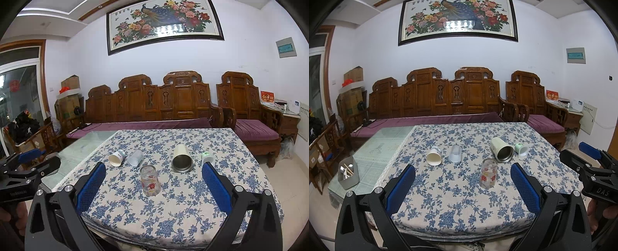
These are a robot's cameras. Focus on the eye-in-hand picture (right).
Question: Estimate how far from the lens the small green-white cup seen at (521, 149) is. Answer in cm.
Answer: about 55.1 centimetres

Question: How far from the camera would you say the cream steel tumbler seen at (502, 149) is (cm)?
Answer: about 54.2 centimetres

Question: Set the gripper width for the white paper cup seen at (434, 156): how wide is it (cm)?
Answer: about 7.0 centimetres

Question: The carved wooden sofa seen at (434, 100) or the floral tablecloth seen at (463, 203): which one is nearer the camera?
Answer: the floral tablecloth

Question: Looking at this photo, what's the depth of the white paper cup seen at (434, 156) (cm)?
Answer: about 51.7 centimetres

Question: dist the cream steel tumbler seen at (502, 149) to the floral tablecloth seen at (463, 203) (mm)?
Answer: about 308 millimetres

